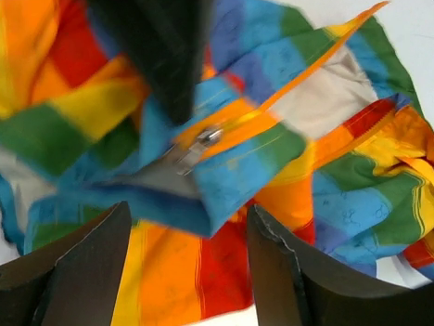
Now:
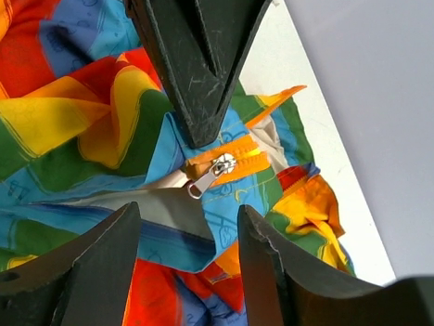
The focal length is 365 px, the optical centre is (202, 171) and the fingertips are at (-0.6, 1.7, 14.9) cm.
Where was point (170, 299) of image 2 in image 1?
[240, 253]
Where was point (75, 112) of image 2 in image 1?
[124, 93]
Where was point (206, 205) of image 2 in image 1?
[200, 178]
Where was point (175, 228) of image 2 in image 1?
[192, 197]
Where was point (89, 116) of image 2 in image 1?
[136, 94]
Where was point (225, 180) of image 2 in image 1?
[214, 152]
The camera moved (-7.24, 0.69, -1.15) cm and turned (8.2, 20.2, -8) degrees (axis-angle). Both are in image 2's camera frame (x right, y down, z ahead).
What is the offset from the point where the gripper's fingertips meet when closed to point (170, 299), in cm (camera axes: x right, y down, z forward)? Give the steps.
Match in image 1: (240, 253)
Lens distortion: small
With the camera's turn undone = (240, 253) rotated by (-8.2, -20.2, 8) degrees = (91, 310)
Parallax in x = 91 - 170 = -79 px
Pixels from centre = 91 - 202 = -111 px
Depth = (focal length · move right - pixels from centre · move ahead) / parallax = (365 · (-7.24) - (-111) · (-1.15)) / (-79) = (-2642.6 - 127.65) / (-79) = -2770.25 / (-79) = 35.1 cm
Right of the camera = (x - centre x) · depth / focal length = (170 - 202) · 35.1 / 365 = -3.1 cm
Down from the camera = (y - centre y) · depth / focal length = (299 - 171) · 35.1 / 365 = 12.3 cm
Offset = (right, down, depth) - fingertips = (-3.1, 12.3, 35.1) - (-0.6, 1.7, 14.9) = (-2.5, 10.6, 20.2) cm
If I closed now, would that point be between the fingertips? no
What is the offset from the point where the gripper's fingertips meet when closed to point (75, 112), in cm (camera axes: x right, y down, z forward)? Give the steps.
Match in image 1: (124, 93)
Lens distortion: small
With the camera's turn undone = (124, 93) rotated by (-8.2, -20.2, 8) degrees = (-14, 118)
Parallax in x = -14 - 75 = -89 px
Pixels from centre = -14 - 202 = -216 px
Depth = (focal length · move right - pixels from centre · move ahead) / parallax = (365 · (-7.24) - (-216) · (-1.15)) / (-89) = (-2642.6 - 248.4) / (-89) = -2891 / (-89) = 32.5 cm
Right of the camera = (x - centre x) · depth / focal length = (75 - 202) · 32.5 / 365 = -11.3 cm
Down from the camera = (y - centre y) · depth / focal length = (112 - 171) · 32.5 / 365 = -5.3 cm
Offset = (right, down, depth) - fingertips = (-11.3, -5.3, 32.5) - (-0.6, 1.7, 14.9) = (-10.7, -7.0, 17.6) cm
If I closed now, would that point be between the fingertips? no
